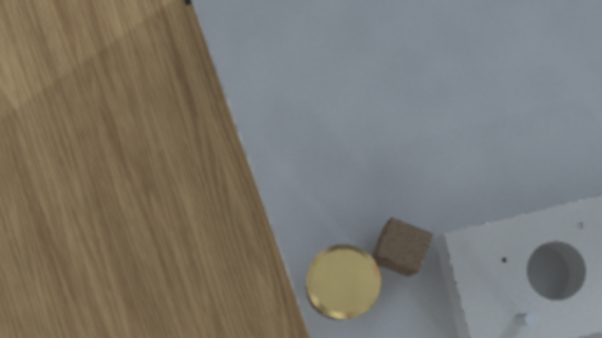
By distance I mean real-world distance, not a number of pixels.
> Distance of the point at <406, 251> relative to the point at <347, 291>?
0.079 m
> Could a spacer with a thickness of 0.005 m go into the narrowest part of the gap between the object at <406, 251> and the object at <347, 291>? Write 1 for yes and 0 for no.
1
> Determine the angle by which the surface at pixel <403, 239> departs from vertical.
90 deg
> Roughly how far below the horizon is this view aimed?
81 deg
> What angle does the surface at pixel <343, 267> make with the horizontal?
0 deg
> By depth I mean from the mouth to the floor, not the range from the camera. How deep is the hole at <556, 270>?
0.050 m
